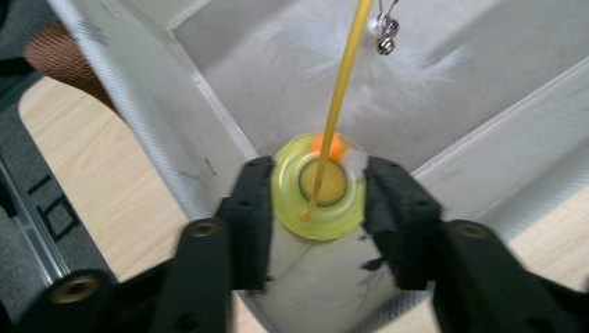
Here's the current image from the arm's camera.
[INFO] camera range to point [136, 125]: 0.107m
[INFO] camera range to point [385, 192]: 0.089m
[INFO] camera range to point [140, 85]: 0.127m
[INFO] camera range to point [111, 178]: 0.316m
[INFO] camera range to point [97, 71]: 0.110m
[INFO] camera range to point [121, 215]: 0.311m
